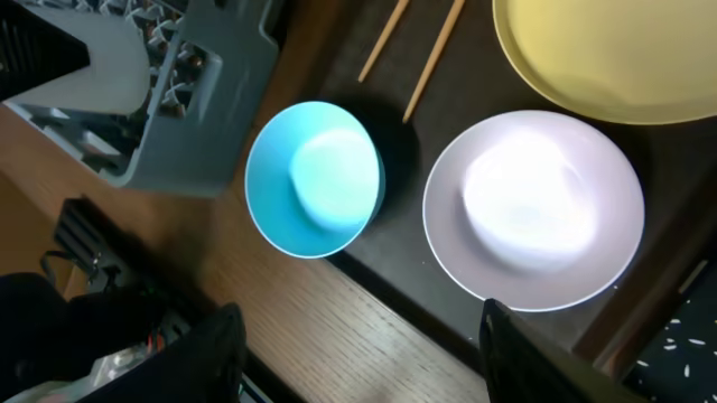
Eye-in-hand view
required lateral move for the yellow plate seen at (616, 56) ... right
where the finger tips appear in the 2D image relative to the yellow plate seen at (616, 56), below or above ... below
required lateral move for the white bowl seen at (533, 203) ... right
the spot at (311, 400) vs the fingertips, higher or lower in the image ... lower
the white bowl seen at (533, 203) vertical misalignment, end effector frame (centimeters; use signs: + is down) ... 4
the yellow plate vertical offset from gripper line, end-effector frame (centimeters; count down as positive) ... -6
